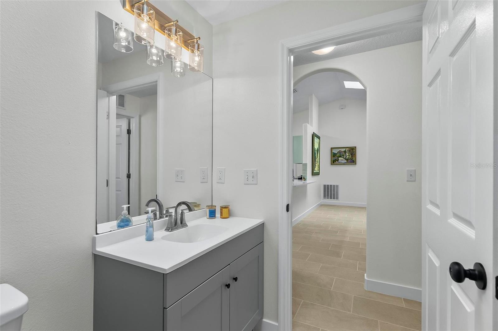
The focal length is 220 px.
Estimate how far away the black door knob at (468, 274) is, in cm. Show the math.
Edges: (449, 275), (486, 275)
Physical size ≈ 10.1 cm
Size in pixels = 486 − 449 = 37 px
Distance = focal length × physical size ÷ size in pixels = 220 × 10.1 ÷ 37 = 60.1 cm
